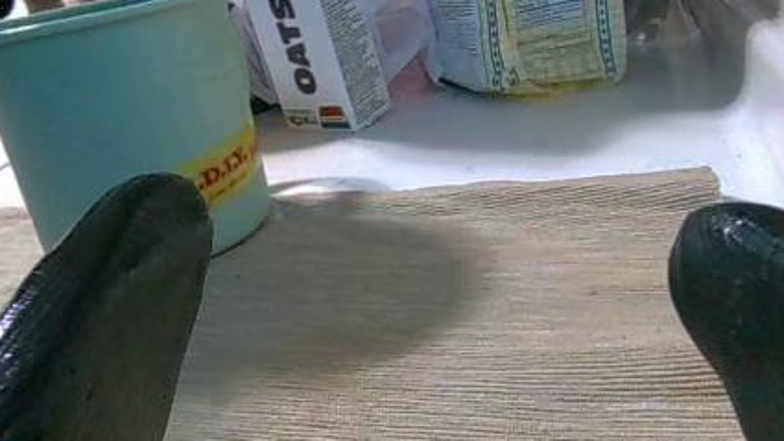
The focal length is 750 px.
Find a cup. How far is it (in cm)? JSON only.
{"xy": [120, 104], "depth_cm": 20.4}
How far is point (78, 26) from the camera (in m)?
0.193
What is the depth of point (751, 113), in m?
0.257
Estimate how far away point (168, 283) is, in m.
0.087
